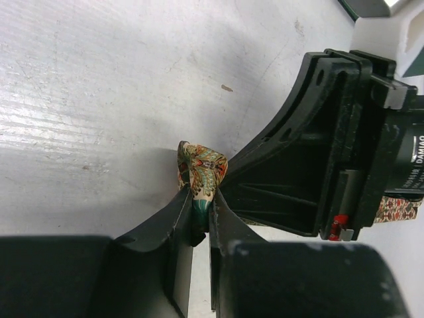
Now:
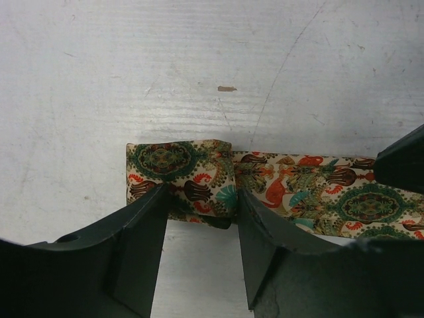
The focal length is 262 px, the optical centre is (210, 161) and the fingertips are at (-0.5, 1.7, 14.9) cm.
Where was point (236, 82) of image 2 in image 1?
[233, 85]
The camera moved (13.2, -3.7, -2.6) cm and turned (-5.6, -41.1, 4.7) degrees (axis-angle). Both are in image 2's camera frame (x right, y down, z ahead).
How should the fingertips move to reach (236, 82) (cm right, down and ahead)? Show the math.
Same point in image 1: (233, 85)
Lens distortion: small
Corrected for the turn = (233, 85) rotated by (5.6, 41.1, -4.7) degrees = (477, 2)
Disparity in x = 477 − 236 = 241 px
Pixels from centre = 477 − 210 = 267 px
Depth = (focal length × move right − pixels from centre × move ahead) ÷ disparity = (262 × 13.2 − 267 × (-2.6)) ÷ 241 = (3458.4 − (-694.2)) ÷ 241 = 4152.6 ÷ 241 = 17.2 cm
Right of the camera = (x − centre x) × depth ÷ focal length = (236 − 210) × 17.2 ÷ 262 = 1.7 cm
Down from the camera = (y − centre y) × depth ÷ focal length = (82 − 161) × 17.2 ÷ 262 = -5.2 cm
From the fingertips = (right, down, depth) − fingertips = (1.7, -5.2, 17.2) − (-0.5, 1.7, 14.9) = (2.2, -6.9, 2.3) cm
Between the fingers? no
